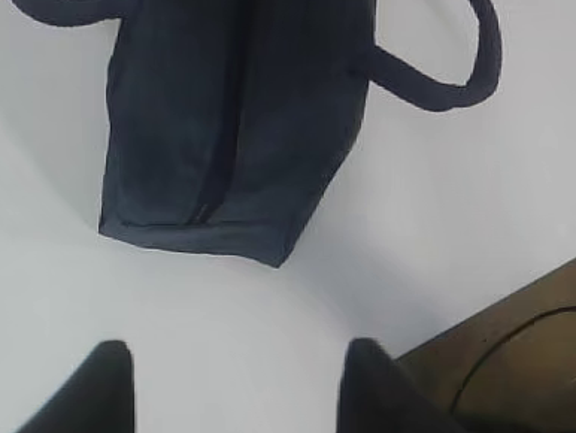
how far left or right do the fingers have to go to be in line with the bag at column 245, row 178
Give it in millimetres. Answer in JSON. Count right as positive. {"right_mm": 7}
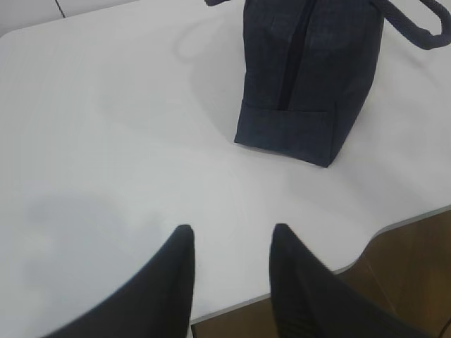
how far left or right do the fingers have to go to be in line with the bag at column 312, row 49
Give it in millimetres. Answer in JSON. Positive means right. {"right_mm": 77}
